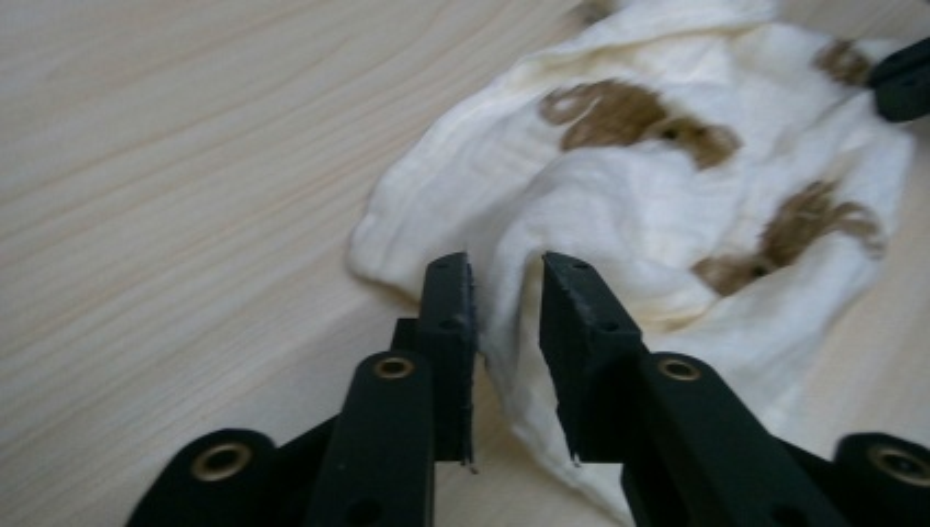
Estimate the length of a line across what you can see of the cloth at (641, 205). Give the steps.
Real span ≈ 15.4 cm
Opposite edges: (510, 71), (803, 371)
Span in pixels = √((803 − 510)² + (371 − 71)²) = 419 px
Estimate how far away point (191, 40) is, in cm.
20.2
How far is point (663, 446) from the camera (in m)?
0.06
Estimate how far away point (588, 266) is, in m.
0.10
